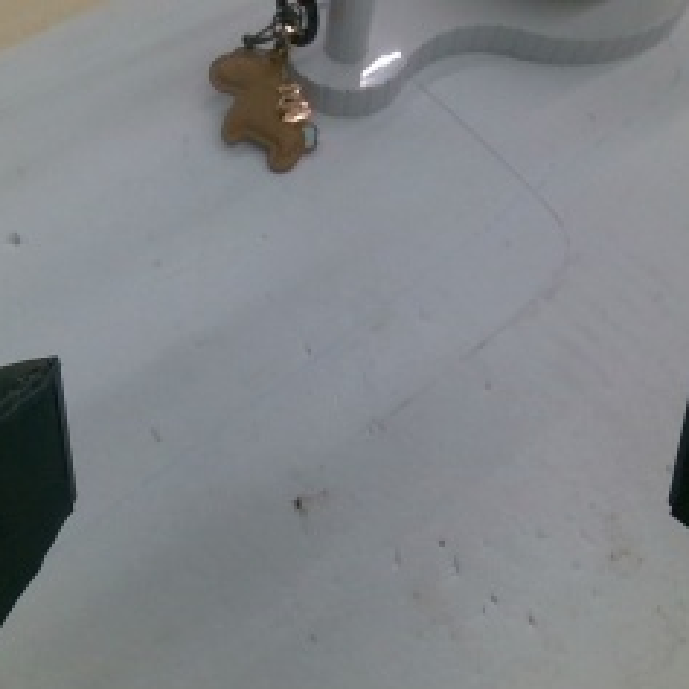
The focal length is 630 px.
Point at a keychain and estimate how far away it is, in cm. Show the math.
Location: (268, 120)
Opposite edges: (213, 83), (297, 85)
Apparent size = sqrt((297 - 213)^2 + (85 - 83)^2) = 84 px
Actual size: about 3.7 cm
Depth = focal length * actual size / apparent size = 630 * 3.7 / 84 = 27.8 cm
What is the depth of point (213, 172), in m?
0.27
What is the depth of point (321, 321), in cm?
24.9
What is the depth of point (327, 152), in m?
0.28
